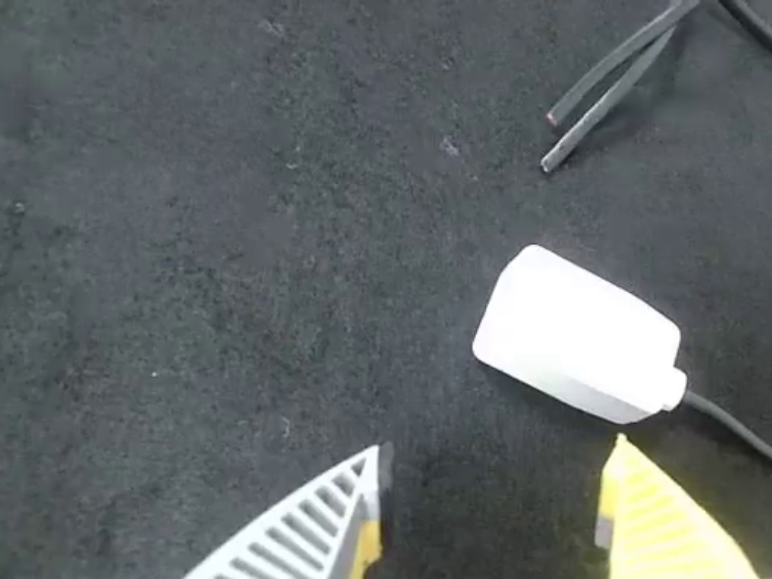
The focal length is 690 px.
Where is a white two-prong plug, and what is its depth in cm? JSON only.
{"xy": [575, 333], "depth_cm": 17.4}
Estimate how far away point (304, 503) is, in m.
0.108
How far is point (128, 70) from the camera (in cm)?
19.3
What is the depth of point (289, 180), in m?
0.193
